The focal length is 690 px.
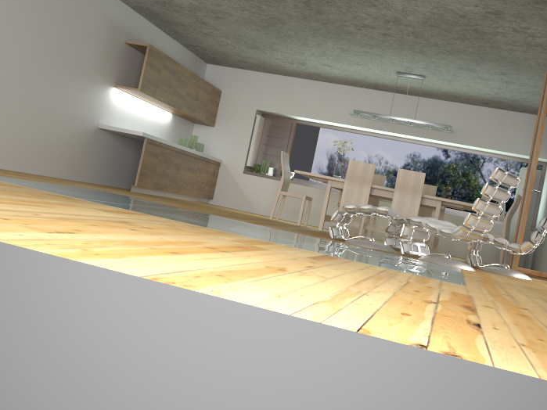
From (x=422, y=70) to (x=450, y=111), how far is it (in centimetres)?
196

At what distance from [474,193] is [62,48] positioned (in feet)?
22.9

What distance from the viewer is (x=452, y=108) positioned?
1126 cm

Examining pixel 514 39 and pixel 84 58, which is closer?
pixel 514 39

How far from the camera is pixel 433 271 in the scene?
15.9 ft

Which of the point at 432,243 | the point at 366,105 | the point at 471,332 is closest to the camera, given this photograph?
the point at 471,332

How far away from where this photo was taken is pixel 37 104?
7770 millimetres

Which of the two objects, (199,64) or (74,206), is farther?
(199,64)

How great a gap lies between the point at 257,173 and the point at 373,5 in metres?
5.45

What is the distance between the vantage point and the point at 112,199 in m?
5.68

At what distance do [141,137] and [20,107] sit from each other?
2075 mm

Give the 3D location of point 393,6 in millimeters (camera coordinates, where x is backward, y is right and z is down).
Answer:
(-6995, 1221, -2022)

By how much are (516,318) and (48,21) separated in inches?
257

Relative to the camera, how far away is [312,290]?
2.14 m

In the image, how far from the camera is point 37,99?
7.76 metres

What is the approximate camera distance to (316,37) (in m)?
8.86

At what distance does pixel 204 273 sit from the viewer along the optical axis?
2.00m

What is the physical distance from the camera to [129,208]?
4757 millimetres

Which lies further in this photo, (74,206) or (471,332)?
(74,206)

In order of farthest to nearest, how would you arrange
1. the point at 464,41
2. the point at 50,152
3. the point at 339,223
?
the point at 50,152
the point at 464,41
the point at 339,223

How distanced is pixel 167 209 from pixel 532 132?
7.13 metres

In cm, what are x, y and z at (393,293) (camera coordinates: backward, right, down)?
(-263, 45, 33)

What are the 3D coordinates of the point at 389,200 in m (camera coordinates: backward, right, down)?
(-10.32, 1.72, -0.07)
